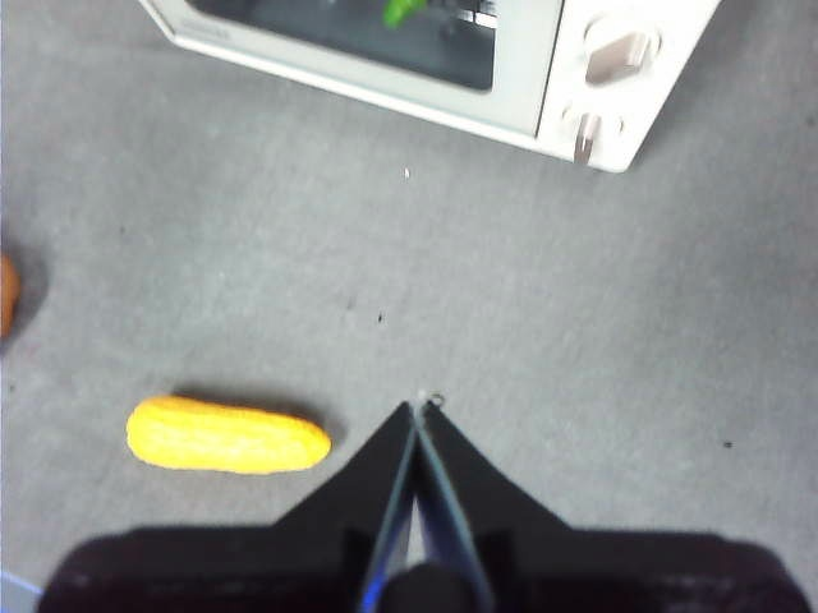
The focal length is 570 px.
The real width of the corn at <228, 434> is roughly 4.1 centimeters.
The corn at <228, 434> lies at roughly 36.9 centimeters from the camera.
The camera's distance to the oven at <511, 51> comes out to 32.2 centimeters.
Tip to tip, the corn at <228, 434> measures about 13.4 centimeters.
